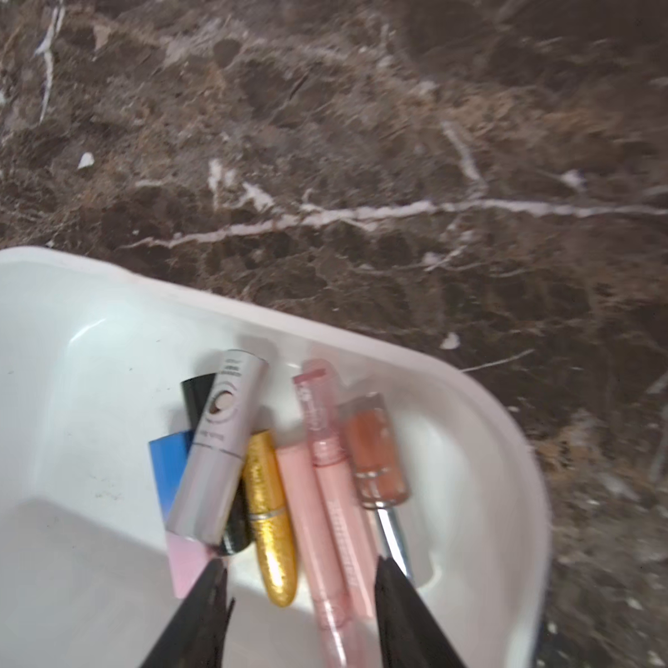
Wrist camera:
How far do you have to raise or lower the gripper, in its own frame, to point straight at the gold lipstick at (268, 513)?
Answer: You'd move 2.2 inches down.
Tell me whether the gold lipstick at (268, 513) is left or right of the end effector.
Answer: The gold lipstick at (268, 513)? left.
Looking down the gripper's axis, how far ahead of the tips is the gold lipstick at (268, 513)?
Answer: Roughly 2.3 inches ahead of the tips.
